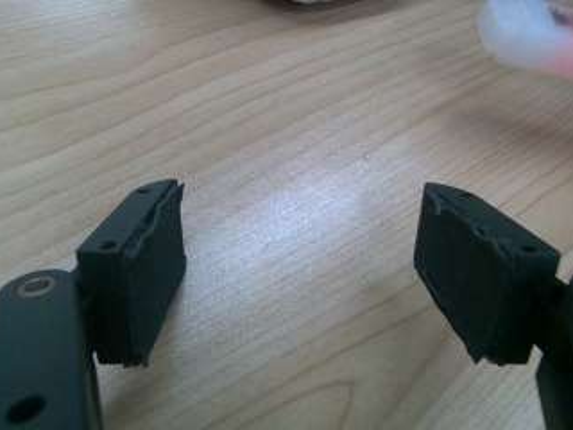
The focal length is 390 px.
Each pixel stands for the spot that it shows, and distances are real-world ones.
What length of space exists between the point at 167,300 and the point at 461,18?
19.0 cm

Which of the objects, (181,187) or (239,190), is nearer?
(181,187)

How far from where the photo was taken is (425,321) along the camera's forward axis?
0.363 feet

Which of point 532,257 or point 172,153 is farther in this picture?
point 172,153

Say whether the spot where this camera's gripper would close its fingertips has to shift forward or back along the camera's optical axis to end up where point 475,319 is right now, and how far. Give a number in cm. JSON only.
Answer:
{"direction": "back", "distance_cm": 3.8}

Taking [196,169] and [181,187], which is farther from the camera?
[196,169]

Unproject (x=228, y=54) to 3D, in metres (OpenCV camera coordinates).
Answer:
(-0.022, -0.061, 0.147)

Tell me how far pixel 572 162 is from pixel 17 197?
7.63 inches

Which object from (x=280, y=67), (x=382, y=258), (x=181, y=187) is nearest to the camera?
(x=181, y=187)

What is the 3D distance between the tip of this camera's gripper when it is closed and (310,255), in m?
0.010

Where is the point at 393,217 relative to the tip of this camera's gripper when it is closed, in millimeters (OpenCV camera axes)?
(27, -1, 14)

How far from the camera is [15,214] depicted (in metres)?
0.102

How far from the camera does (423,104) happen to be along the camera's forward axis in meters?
0.154

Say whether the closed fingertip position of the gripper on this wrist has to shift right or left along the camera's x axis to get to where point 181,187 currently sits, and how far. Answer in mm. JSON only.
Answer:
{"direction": "left", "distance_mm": 31}

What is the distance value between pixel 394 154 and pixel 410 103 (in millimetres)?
29

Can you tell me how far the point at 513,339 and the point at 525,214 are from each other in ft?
0.275

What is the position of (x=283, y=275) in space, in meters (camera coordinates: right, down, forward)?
(-0.001, 0.017, 0.109)

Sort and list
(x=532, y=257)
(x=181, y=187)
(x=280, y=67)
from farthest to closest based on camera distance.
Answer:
(x=280, y=67) > (x=181, y=187) > (x=532, y=257)

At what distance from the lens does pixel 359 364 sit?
0.333ft

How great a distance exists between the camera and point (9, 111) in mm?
117

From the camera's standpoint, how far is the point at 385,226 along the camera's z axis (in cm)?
12.3

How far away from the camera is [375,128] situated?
0.470 feet

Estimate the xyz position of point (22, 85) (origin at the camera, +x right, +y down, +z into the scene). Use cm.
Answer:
(-8.5, -4.2, 12.2)

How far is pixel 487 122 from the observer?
0.157 m

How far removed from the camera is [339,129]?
13.9 centimetres

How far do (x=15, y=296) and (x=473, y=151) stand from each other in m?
0.147
